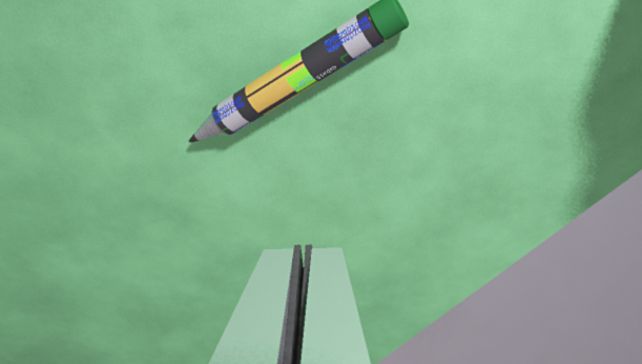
> Who is nearer to the camera, the marker at (306, 67) or pixel (268, 225)? Tell me briefly.
Between the marker at (306, 67) and pixel (268, 225), the lens is nearest to the marker at (306, 67).
> From the camera's point of view, how much farther is pixel (167, 172) than pixel (222, 126)? Tell me briefly.
Pixel (167, 172) sits deeper in the scene than pixel (222, 126), by 0.042 metres.
> Find the distance between pixel (586, 137) and the camera. Tell me briefly.
Seen from the camera, pixel (586, 137) lies at a depth of 0.293 metres.
> What's the distance between the marker at (306, 67) and pixel (586, 137)? Tell me briefly.
Straight-line distance, the marker at (306, 67) to pixel (586, 137): 0.165 metres.
